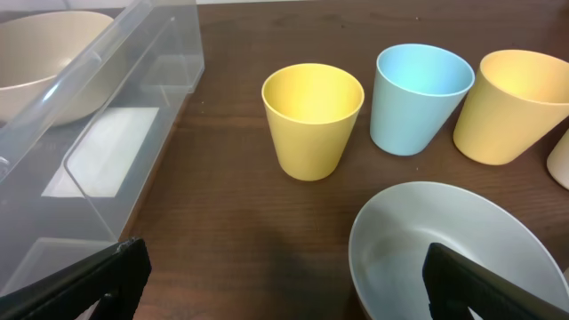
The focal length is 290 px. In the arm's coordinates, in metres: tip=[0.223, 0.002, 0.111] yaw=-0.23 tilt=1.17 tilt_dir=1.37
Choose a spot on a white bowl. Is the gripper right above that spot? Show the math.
White bowl: pixel (420, 213)
Going straight down, the gripper lands: below the picture
Offset right in the picture ≈ 0.097 m
Offset up in the picture ≈ 0.079 m
Picture right, in the arm's axes = (cos(yaw), sin(yaw)) = (cos(-0.23), sin(-0.23)) = (0.974, -0.228)
Picture up, in the arm's axes = (-sin(yaw), cos(yaw)) = (0.228, 0.974)
Move = offset right × picture right + offset up × picture up = 0.097 × (0.974, -0.228) + 0.079 × (0.228, 0.974) = (0.112, 0.055) m
New position = tip + move = (0.223, 0.002) + (0.112, 0.055) = (0.335, 0.057) m
Length of the move = √(0.112² + 0.055²) = 0.125 m
Lined up (within 0.02 m)? 0.125 ≥ 0.02, so no
